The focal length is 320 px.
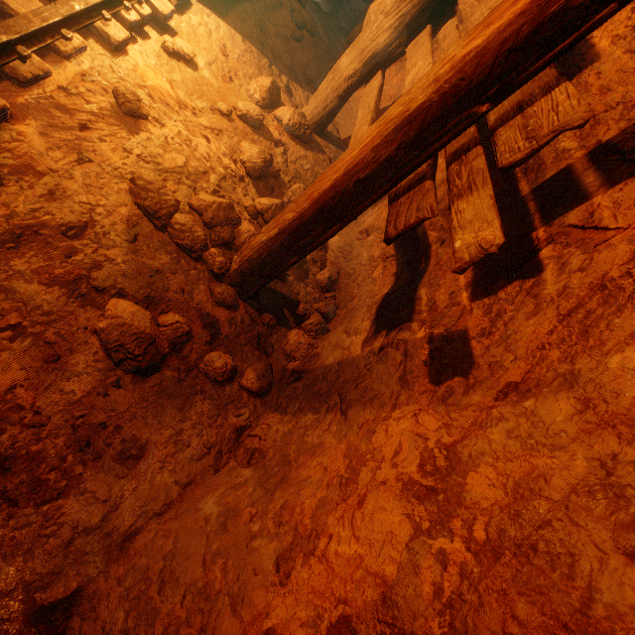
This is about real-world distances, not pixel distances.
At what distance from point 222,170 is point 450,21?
80.1 inches

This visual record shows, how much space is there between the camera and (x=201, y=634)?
1010mm

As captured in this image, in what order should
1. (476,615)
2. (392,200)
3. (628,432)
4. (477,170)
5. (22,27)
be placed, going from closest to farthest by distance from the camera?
(476,615) → (628,432) → (477,170) → (392,200) → (22,27)

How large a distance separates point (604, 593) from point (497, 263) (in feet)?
4.38

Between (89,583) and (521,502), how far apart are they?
1.64 m

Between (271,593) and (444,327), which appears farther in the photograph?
(444,327)

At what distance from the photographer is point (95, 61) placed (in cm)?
223

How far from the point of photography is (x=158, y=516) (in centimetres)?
152

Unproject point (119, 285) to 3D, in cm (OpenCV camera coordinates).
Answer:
(-114, -19, 183)

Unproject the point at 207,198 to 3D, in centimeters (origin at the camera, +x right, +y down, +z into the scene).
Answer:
(-75, -81, 217)

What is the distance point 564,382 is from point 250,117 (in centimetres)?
336

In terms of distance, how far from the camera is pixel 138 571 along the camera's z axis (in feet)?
4.23

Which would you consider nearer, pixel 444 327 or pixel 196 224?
pixel 444 327

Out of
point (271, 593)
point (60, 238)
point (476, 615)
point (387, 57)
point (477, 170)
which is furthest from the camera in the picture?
point (387, 57)

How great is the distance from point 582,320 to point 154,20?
13.3 feet

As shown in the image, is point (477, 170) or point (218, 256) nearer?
point (477, 170)

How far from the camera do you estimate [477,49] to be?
1044 mm

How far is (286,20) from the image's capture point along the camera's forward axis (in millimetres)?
4500

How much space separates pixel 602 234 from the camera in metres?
1.24

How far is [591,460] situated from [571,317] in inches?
20.3

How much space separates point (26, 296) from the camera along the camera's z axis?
5.12 feet

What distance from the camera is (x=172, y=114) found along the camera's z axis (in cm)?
252

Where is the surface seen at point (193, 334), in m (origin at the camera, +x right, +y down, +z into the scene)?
(-0.80, 0.11, 2.04)
